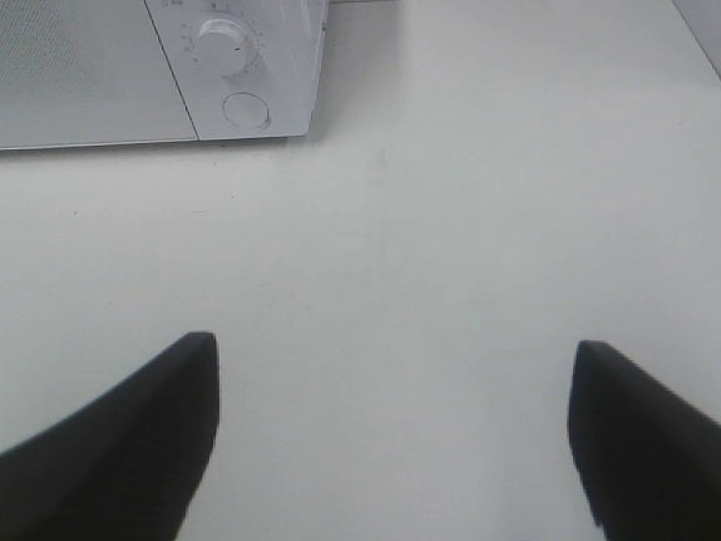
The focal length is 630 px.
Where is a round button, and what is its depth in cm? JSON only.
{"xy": [245, 108], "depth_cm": 49.3}
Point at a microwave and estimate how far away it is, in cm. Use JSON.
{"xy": [137, 39], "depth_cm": 44.4}
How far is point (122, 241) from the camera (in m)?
0.475
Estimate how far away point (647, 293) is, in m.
0.411
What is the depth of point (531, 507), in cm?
33.0
